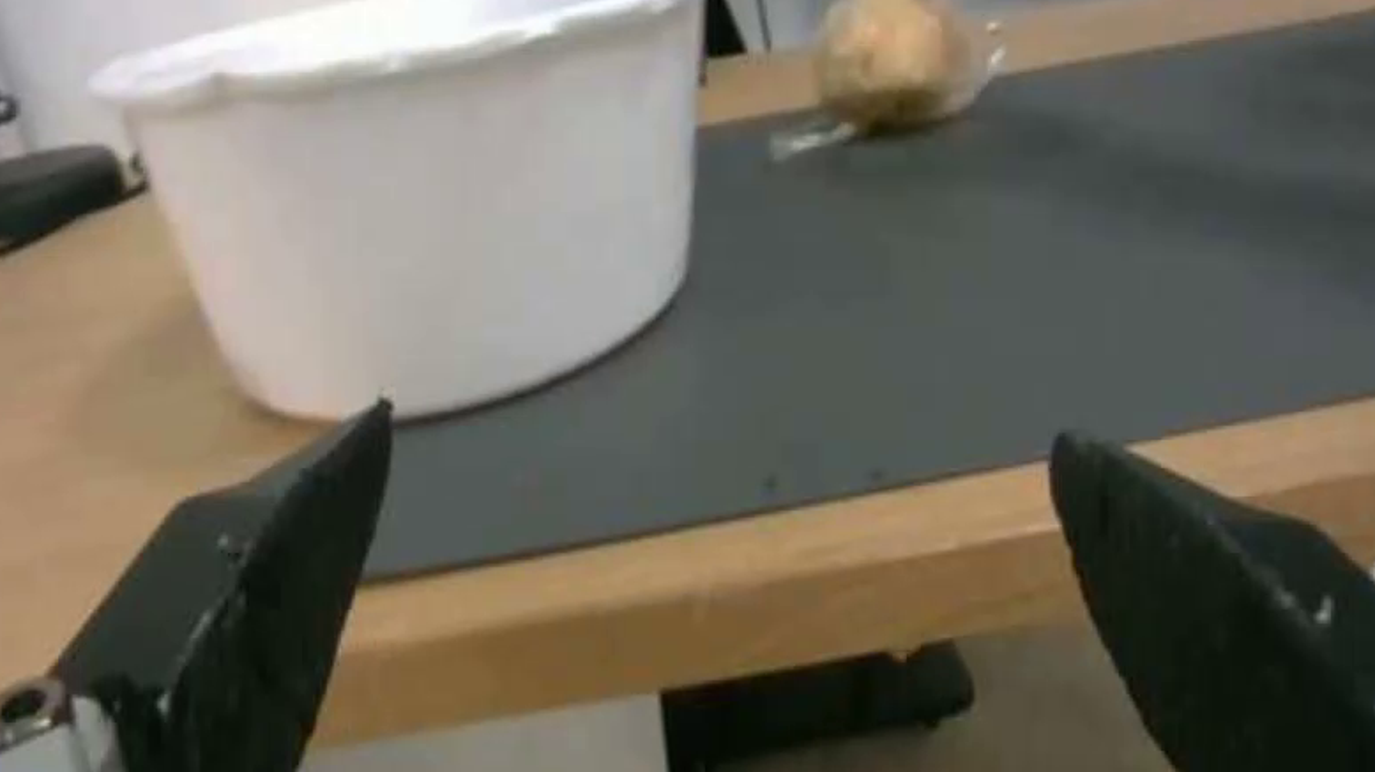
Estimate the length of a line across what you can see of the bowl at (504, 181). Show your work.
Actual size: about 18.1 cm
Endpoints: (180, 256), (695, 138)
Size in the image = sqrt((695 - 180)^2 + (256 - 138)^2) = 528 px
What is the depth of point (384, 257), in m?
0.256
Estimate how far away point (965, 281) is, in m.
0.321
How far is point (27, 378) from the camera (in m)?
0.383
